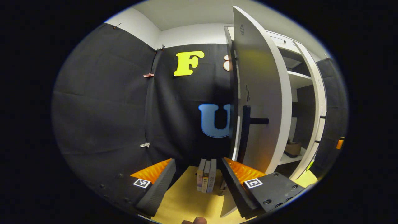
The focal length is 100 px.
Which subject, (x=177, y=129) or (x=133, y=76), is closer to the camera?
(x=133, y=76)

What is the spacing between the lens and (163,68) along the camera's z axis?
0.862 meters

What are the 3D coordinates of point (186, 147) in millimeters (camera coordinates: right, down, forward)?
(-118, 358, 878)

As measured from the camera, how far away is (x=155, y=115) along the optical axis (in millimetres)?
849

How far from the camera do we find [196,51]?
0.828 m

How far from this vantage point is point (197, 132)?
860mm

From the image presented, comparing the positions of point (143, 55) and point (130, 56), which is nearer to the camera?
point (130, 56)

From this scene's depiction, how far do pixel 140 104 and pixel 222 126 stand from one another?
73.9 centimetres

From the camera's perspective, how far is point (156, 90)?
0.850 meters

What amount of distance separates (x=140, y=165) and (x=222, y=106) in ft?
3.087

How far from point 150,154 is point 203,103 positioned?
741mm

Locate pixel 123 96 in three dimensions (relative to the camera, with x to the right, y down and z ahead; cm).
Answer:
(-54.3, -14.1, 55.2)

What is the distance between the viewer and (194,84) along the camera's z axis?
84.5cm

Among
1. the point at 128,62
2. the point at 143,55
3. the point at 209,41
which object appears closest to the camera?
the point at 128,62

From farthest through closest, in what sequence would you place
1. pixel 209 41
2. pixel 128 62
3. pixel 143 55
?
pixel 209 41
pixel 143 55
pixel 128 62

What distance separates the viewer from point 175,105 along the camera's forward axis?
0.869 m

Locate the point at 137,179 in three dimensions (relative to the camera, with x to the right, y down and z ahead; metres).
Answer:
(-0.061, 0.074, 0.062)

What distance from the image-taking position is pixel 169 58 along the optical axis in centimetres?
86.2

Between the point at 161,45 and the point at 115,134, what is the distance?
1207 millimetres

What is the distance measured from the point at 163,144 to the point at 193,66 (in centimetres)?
88.9

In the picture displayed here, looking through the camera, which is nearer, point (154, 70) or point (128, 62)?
point (128, 62)

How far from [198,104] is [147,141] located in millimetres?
608

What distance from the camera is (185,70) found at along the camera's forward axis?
0.847m
